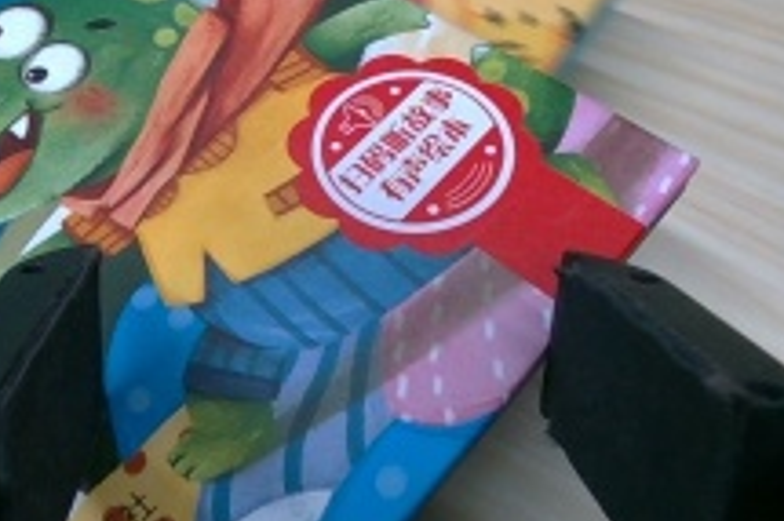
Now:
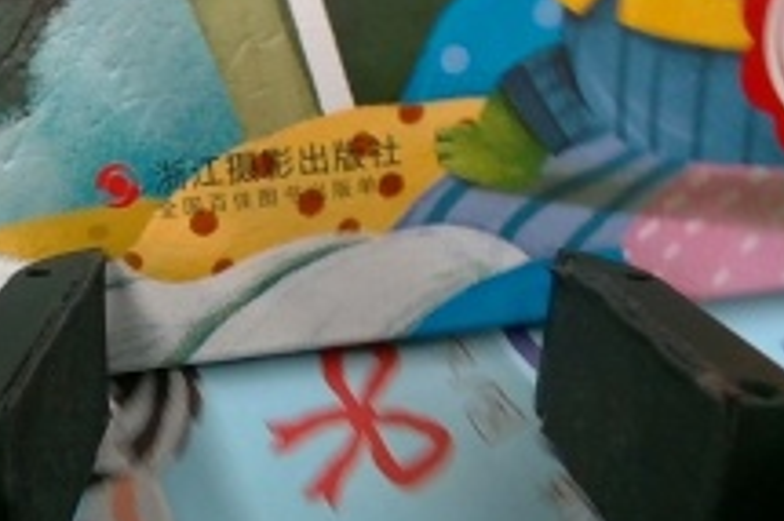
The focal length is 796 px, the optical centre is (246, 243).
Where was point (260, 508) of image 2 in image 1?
out of view
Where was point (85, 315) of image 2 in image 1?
on the gripper
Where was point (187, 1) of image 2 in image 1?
out of view
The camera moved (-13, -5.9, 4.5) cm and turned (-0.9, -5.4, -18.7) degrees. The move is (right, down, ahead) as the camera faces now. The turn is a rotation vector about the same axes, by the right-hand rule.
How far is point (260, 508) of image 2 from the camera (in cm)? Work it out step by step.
In image 1: out of view, so can't triangulate
Depth ≈ 10.1 cm
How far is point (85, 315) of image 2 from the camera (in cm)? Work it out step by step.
In image 1: it moves with the camera, so can't triangulate
Depth ≈ 8.4 cm
